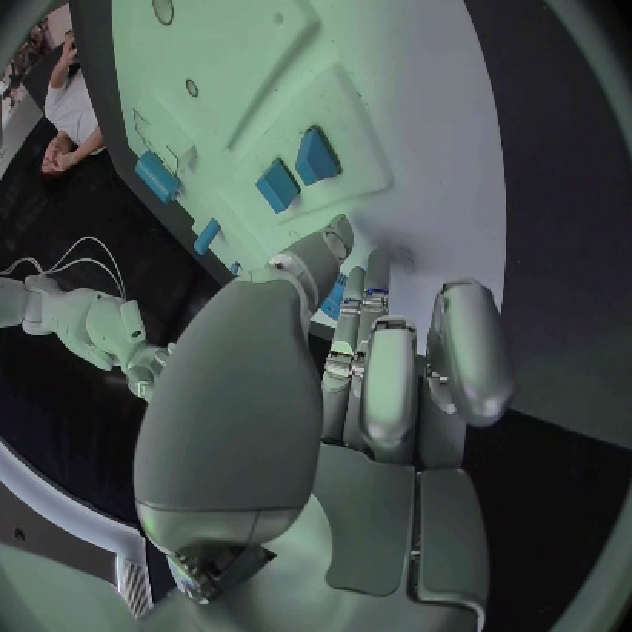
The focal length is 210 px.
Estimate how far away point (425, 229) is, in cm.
10.3
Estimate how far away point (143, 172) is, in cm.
20.1
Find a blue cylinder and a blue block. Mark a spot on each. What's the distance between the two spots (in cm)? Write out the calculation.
Blue cylinder: pixel (149, 168), depth: about 20.0 cm
Blue block: pixel (277, 183), depth: about 11.6 cm
Difference in the image plane: about 20.6 cm
Depth difference = 20.0 - 11.6 = 8.4 cm
Distance = sqrt(difference in the image plane^2 + depth difference^2) = sqrt(20.6^2 + 8.4^2) = 22.2 cm
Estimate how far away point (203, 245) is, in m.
0.234
